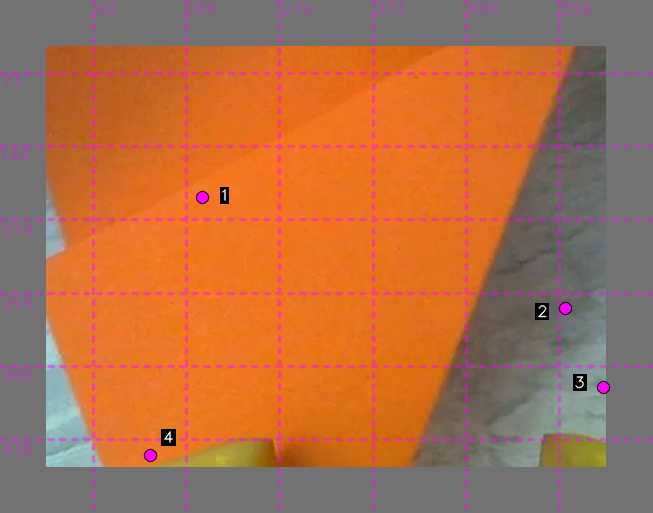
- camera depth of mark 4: 12.0 centimeters
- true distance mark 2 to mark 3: 1.4 centimeters
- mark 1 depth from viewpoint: 11.4 centimeters
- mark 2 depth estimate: 11.5 centimeters
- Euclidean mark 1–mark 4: 4.3 centimeters
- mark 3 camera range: 11.4 centimeters
